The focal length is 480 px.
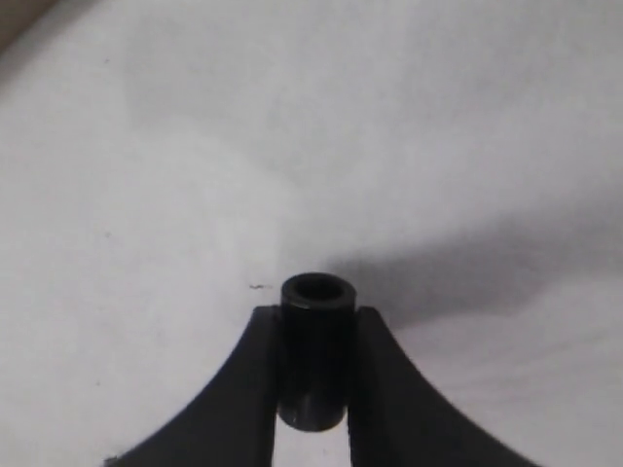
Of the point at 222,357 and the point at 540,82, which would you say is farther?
the point at 222,357

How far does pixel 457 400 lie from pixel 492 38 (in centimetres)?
9.3

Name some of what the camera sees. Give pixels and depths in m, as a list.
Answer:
- black sleeve [315, 364]: 0.108 m

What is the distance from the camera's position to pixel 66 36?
0.131 metres

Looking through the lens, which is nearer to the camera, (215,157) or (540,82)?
(540,82)

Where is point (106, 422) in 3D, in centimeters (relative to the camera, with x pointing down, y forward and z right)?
(7.5, 17.1, -7.5)

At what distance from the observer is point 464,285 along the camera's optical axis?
4.77 inches

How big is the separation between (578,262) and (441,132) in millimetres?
44

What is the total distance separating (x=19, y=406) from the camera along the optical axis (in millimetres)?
182

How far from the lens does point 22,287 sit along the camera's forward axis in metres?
0.163

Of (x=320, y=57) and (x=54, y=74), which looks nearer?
(x=320, y=57)

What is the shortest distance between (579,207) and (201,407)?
90mm

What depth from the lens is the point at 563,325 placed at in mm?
117

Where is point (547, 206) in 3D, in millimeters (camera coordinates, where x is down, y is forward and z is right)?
(-1, 110, 53)

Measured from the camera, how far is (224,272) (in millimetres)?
140

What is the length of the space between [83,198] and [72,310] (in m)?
0.041

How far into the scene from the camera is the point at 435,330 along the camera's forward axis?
0.127 m

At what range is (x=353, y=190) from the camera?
0.399 feet
